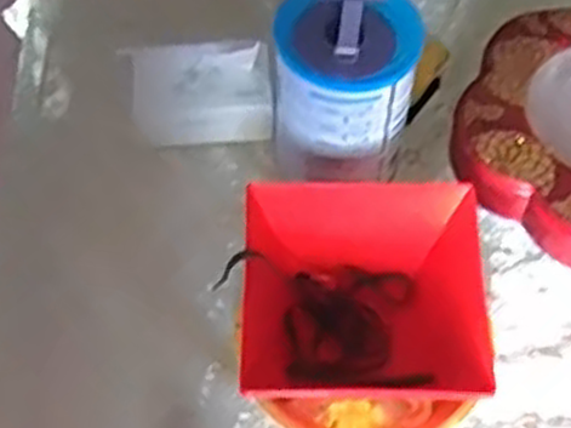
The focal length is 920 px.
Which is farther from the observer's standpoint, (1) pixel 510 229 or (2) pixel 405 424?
(1) pixel 510 229

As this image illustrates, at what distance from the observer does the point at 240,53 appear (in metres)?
0.90

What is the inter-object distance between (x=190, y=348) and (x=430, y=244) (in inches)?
9.57

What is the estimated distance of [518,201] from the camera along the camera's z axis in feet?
2.81

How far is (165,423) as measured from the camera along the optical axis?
2.680ft

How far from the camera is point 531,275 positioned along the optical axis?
0.90m

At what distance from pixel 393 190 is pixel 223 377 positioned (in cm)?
22.8

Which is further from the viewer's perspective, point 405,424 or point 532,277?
point 532,277

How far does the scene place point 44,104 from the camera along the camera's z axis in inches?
39.71

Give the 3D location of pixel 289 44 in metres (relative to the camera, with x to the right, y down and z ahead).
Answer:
(0.003, -0.152, 0.842)

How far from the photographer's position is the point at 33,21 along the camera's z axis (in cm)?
110.3

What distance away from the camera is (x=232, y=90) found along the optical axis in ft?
3.02

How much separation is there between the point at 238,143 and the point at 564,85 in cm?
33.6

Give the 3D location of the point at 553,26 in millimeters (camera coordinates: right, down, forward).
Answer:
(270, -189, 953)

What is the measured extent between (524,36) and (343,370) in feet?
1.27

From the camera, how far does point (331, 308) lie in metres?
0.84

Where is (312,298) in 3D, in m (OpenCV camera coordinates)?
(0.024, 0.078, 0.837)

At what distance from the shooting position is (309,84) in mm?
825

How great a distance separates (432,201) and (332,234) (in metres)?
0.10

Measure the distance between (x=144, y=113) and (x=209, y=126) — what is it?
0.234 ft
